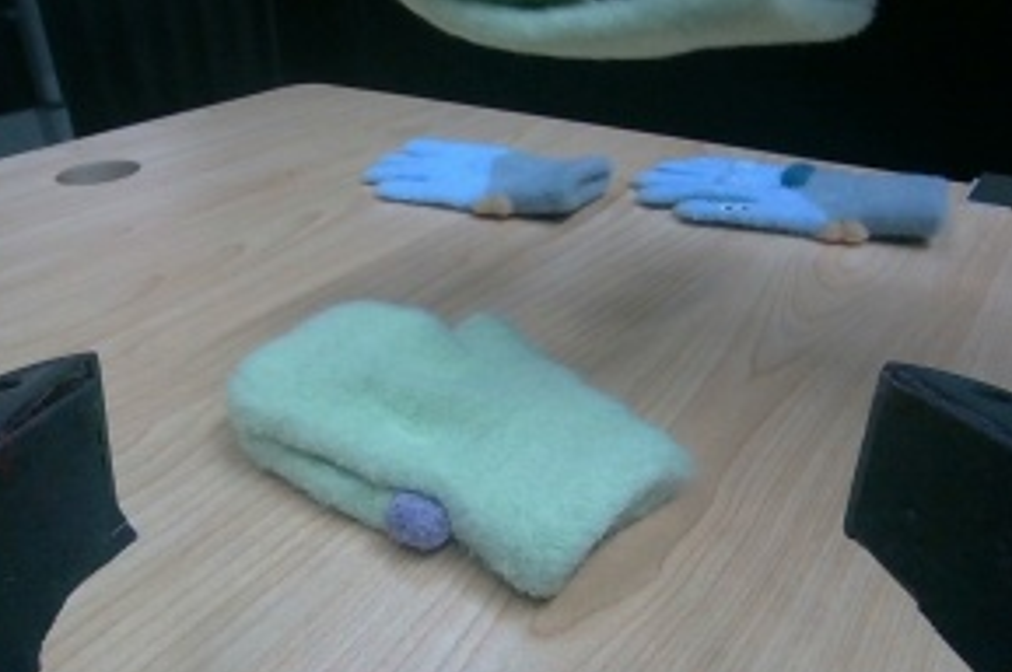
**How wide should I open the fingers to get around the fuzzy pale green glove @ 418,418 (inches)? Roughly is fine.**
4in

